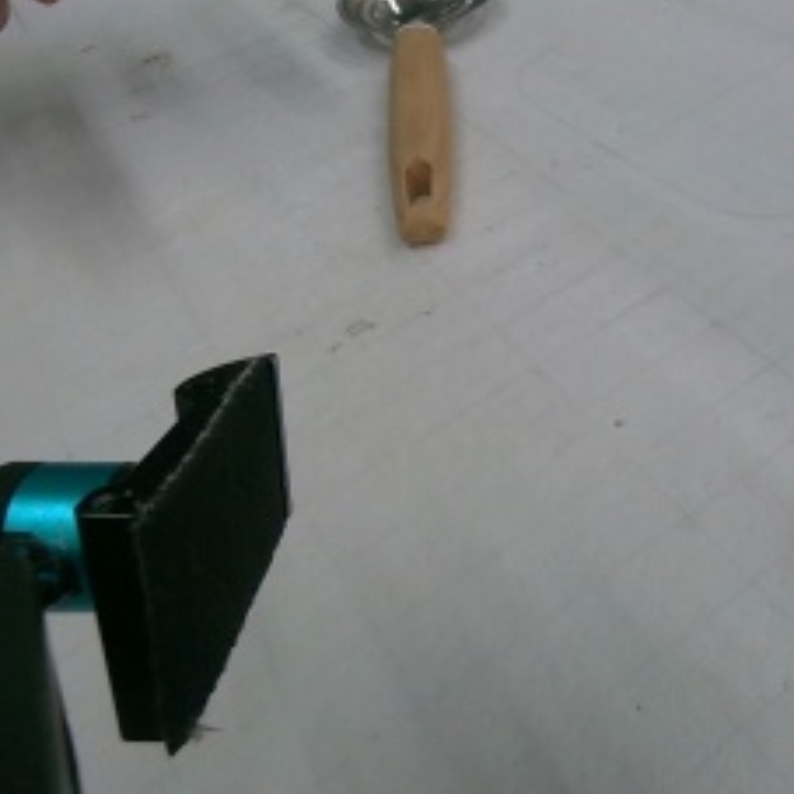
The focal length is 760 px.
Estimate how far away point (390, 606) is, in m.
0.169
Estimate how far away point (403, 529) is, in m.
0.181
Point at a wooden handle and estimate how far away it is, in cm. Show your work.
Pixel: (417, 71)
Edge pixels: (393, 134), (449, 134)
Apparent span = 449 - 393 = 56 px
Physical span ≈ 2.0 cm
Depth = focal length * physical span / apparent span = 760 * 2.0 / 56 = 27.1 cm
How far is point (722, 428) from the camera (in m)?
0.186
